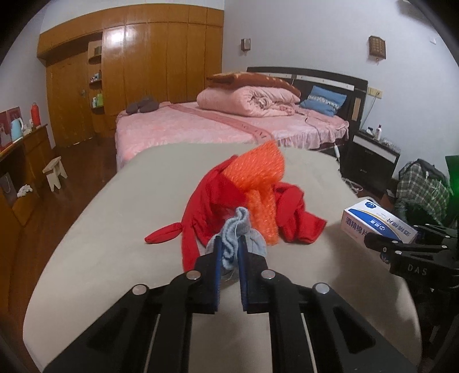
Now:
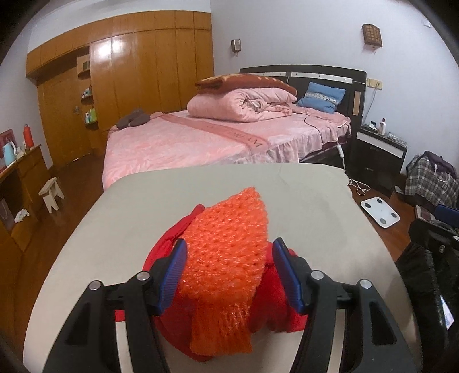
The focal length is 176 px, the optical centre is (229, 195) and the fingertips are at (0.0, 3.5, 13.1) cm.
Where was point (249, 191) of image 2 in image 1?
[271, 143]
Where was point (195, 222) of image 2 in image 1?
[232, 163]
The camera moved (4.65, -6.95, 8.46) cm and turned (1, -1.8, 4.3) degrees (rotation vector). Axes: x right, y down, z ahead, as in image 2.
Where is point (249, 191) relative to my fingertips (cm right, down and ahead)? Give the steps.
In image 1: (271, 143)
Lens distortion: too large to triangulate
Depth ≈ 14.7 cm
Right of the camera = (x − centre x) × depth / focal length = (249 − 229) × 14.7 / 176 = 1.7 cm
Down from the camera = (y − centre y) × depth / focal length = (191 − 195) × 14.7 / 176 = -0.3 cm
From the fingertips = (right, down, depth) − fingertips = (1.7, -0.3, 14.7) − (0.0, 3.5, 13.1) = (1.7, -3.8, 1.6) cm
Between the fingers? no
